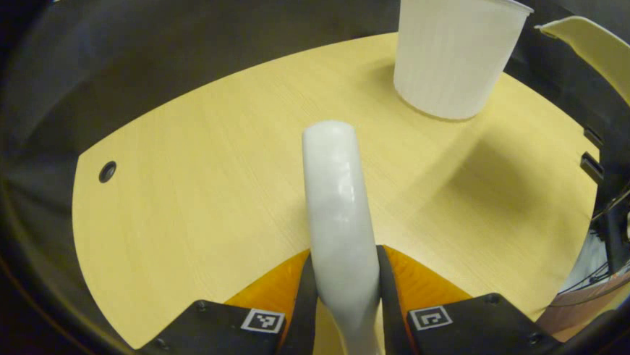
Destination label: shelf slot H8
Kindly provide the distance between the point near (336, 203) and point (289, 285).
roughly 5.8 centimeters
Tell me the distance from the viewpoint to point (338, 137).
Close to 14.2 centimeters.
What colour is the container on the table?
The container is white.
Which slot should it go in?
Slot H8
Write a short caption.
A gripper holds a white handle-like object above a pale wooden table.
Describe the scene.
A gripper with orange and black fingers holds a smooth, white, rounded object like a handle over a pale wood-grain table. A white tub-like container stands near the top of the view, with a pale curved object at the right edge. The surroundings are mostly dark.
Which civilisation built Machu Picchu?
Machu Picchu was built by the Inca.
